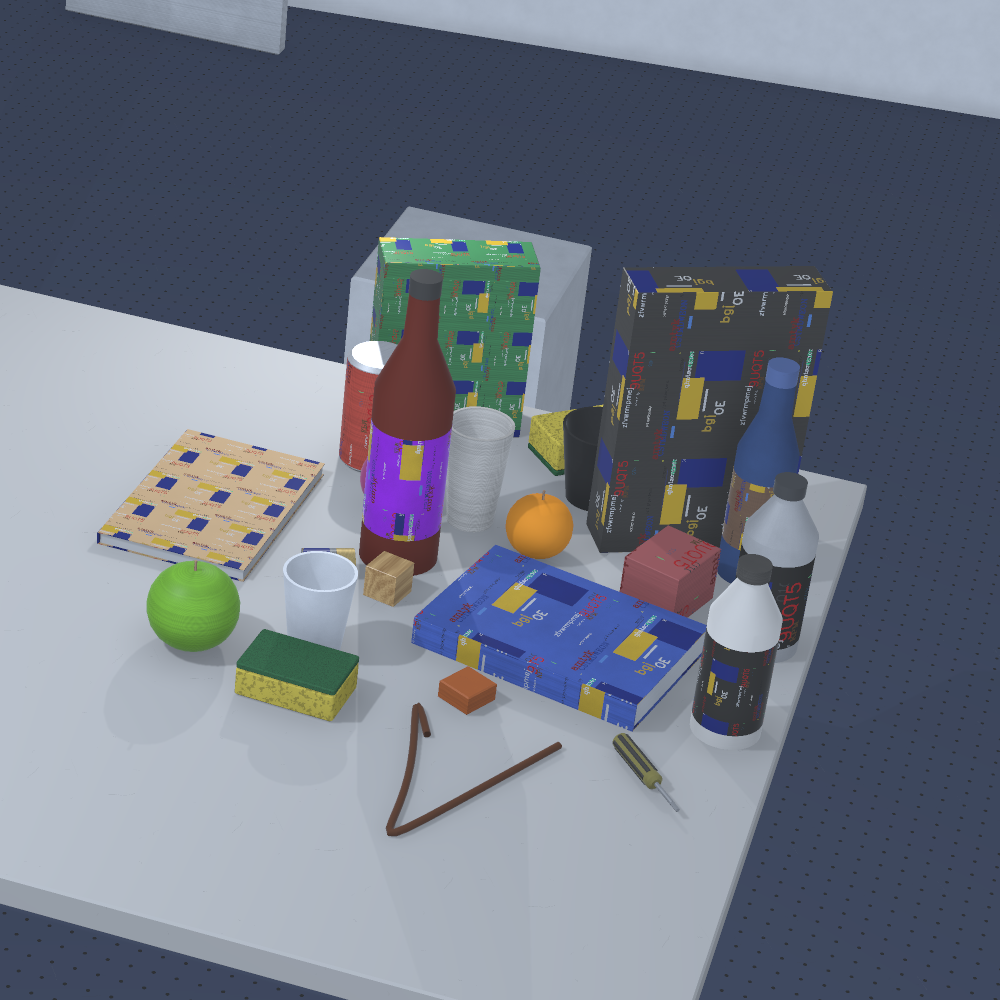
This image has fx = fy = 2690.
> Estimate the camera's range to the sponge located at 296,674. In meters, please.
Somewhere near 2.35 m.
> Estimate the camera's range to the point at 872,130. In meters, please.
Somewhere near 5.80 m.
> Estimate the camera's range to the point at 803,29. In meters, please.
Somewhere near 5.90 m.
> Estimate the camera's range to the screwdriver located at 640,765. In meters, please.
Somewhere near 2.32 m.
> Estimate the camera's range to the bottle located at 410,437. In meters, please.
Somewhere near 2.49 m.
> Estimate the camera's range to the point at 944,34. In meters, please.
Somewhere near 5.85 m.
